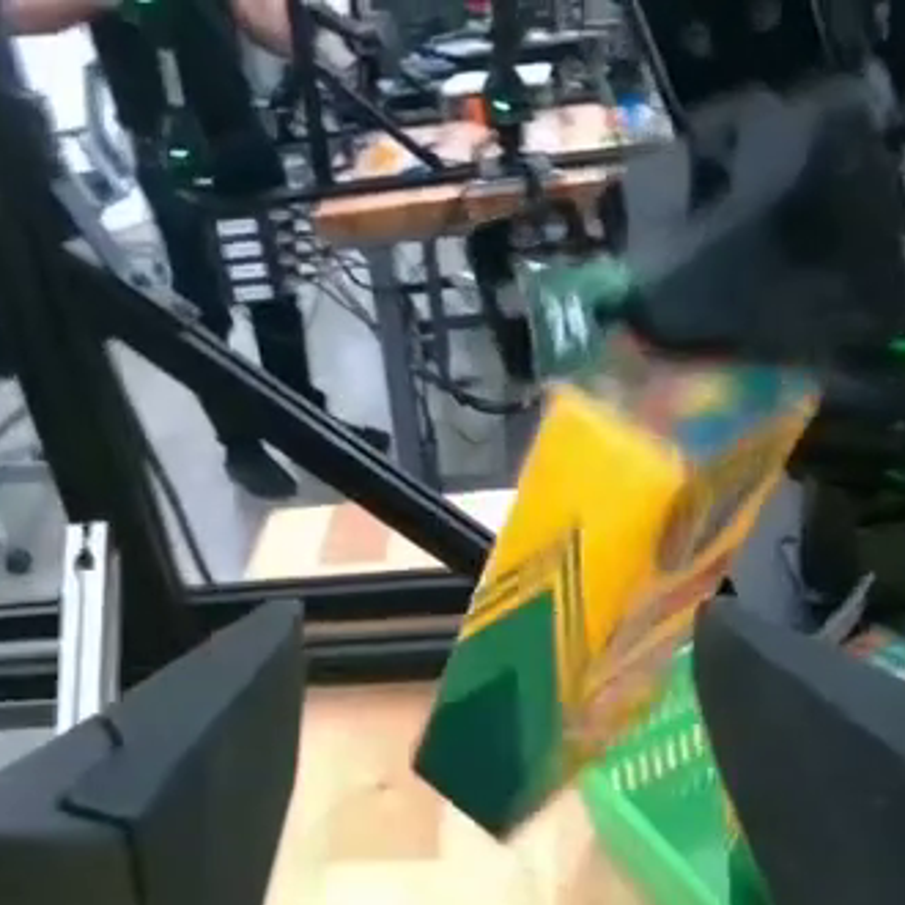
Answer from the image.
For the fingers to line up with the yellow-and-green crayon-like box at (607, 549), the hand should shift 2.2 centimetres to the right.
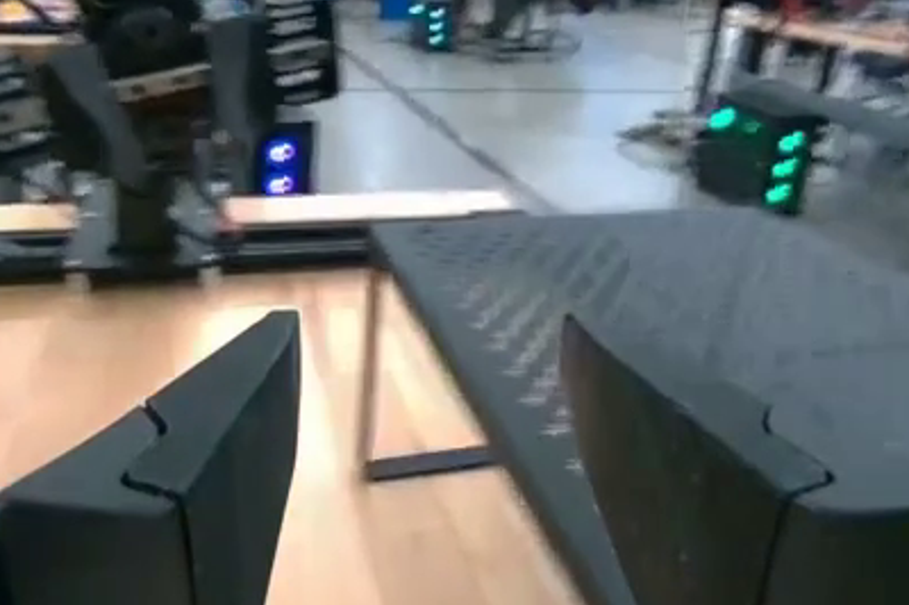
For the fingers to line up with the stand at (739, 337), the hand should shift 12.9 centimetres to the right.
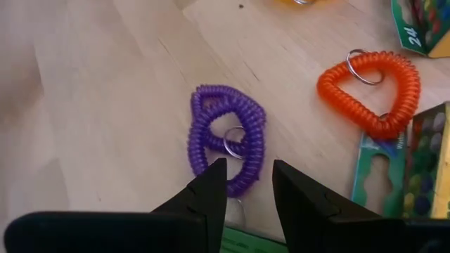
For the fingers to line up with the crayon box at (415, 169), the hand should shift 6.7 centimetres to the right.
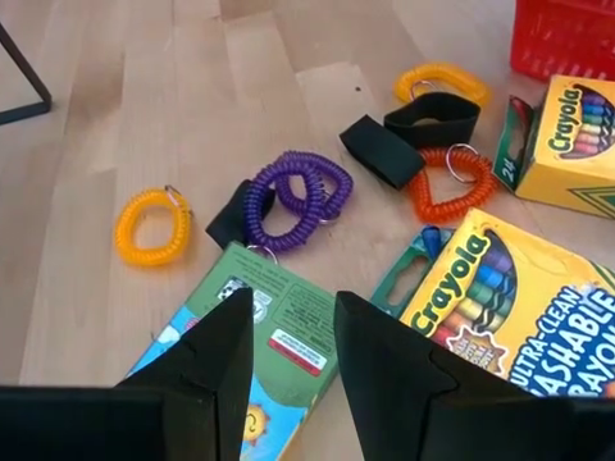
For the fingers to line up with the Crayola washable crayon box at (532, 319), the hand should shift 10.0 centimetres to the right.
